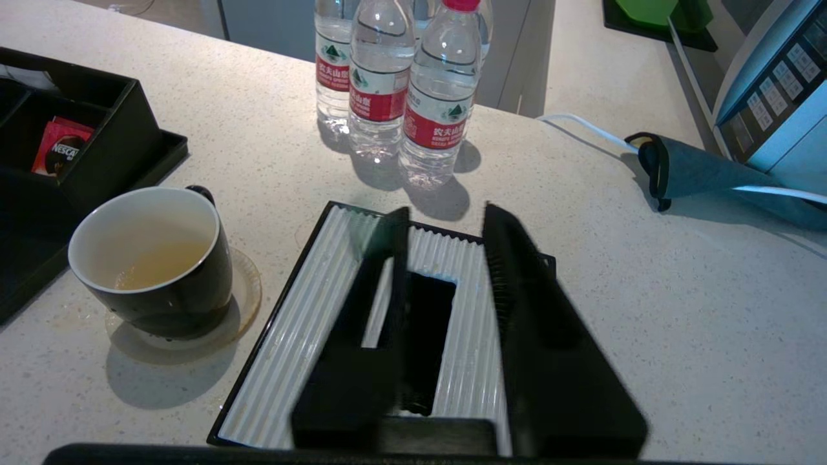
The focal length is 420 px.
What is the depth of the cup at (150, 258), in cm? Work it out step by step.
Physical size ≈ 11.1 cm
Edge pixels: (128, 192), (177, 338)
Size in the image = √((177 - 128)² + (338 - 192)²) = 154 px
Depth = focal length × physical size / size in the image = 420 × 11.1 / 154 = 30.3 cm
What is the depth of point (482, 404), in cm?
17.1
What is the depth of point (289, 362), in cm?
17.6
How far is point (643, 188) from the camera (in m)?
0.508
